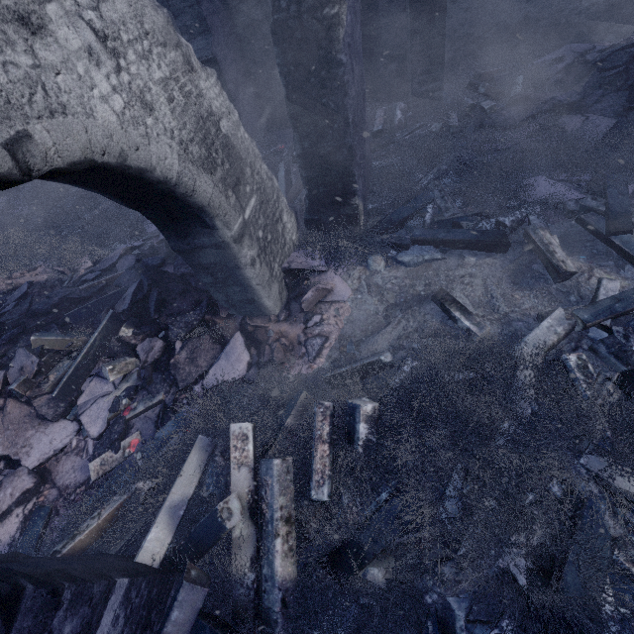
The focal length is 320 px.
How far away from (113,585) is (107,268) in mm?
5015

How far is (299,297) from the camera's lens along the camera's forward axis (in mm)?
4582

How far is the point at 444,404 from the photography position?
115 inches

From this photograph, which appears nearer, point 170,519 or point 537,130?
point 170,519

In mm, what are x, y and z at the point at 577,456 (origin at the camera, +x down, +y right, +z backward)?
(1151, 2150, -2621)

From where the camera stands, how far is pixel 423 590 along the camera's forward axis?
238 cm

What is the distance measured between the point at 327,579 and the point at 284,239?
3886 millimetres

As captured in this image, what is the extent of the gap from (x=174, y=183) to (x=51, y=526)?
4.07m

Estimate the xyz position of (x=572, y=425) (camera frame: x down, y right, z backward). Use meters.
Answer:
(0.94, 2.22, -2.76)

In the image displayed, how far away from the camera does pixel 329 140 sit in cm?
432

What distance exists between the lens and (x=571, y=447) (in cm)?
264

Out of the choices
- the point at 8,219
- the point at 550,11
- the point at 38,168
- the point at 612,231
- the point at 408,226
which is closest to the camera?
the point at 38,168

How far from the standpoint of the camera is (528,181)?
4.53m

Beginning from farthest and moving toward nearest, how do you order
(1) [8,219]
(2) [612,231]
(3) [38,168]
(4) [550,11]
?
(1) [8,219], (4) [550,11], (2) [612,231], (3) [38,168]

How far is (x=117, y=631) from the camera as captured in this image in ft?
7.13

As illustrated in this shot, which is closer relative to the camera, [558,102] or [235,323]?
[235,323]

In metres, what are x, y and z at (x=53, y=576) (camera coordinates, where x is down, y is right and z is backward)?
(1.55, -1.58, -1.90)

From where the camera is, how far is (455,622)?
227cm

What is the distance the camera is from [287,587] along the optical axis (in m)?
2.49

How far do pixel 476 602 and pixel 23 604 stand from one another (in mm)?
2909

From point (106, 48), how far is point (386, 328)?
11.4 ft

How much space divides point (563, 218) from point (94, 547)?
661cm
